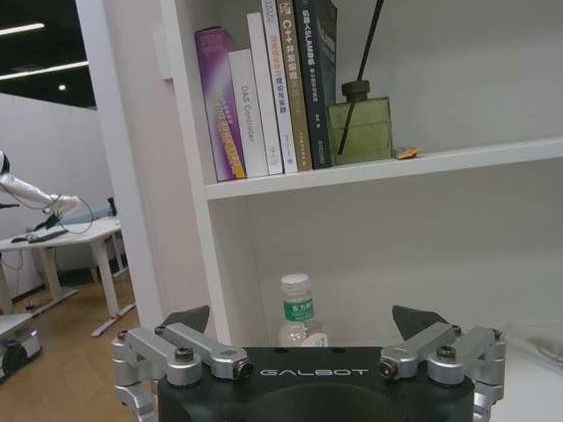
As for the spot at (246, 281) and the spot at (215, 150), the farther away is the spot at (246, 281).
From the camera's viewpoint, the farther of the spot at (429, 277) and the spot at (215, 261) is the spot at (429, 277).
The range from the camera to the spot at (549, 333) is 68.6 cm.
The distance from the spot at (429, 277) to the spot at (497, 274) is 12.0 cm.
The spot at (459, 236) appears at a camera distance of 70.7 cm.
